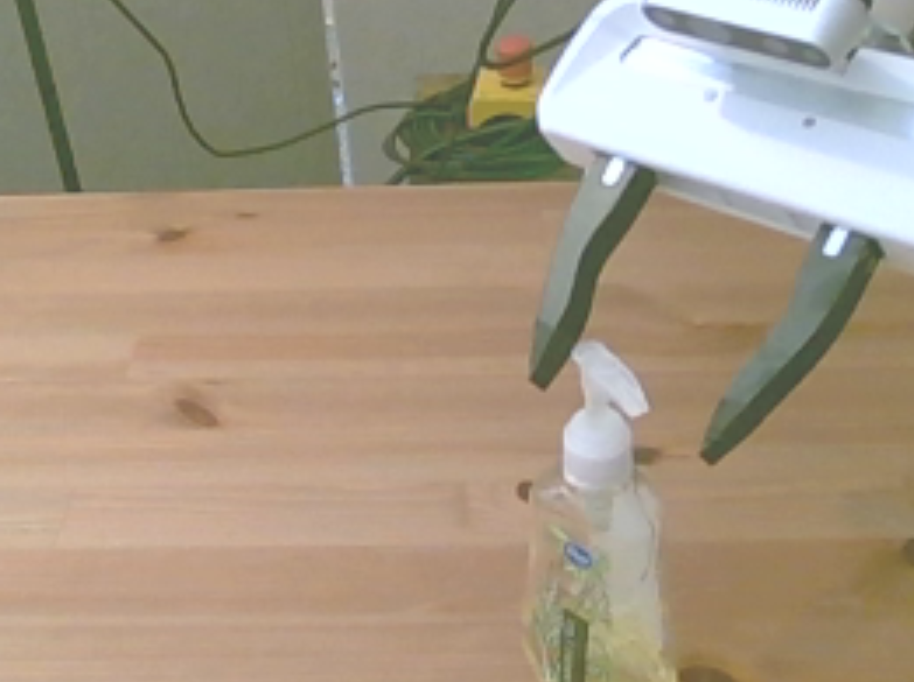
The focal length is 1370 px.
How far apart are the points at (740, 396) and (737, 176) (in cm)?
9.0
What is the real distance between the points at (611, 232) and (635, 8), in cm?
10.1
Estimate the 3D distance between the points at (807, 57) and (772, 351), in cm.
12.3
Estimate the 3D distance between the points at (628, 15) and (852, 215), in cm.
14.2
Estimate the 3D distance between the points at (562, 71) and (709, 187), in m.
0.082
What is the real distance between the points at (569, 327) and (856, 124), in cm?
13.9
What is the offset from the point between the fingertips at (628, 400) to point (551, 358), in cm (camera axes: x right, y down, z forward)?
-2.9, -1.6, 2.0
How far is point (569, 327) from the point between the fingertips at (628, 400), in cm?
4.3
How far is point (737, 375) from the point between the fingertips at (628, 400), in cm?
4.9
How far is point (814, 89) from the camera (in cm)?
54.4
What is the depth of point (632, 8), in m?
0.593
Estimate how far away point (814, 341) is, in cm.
52.5
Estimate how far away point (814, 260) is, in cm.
51.9
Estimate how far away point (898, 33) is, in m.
0.533
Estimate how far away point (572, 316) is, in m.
0.566
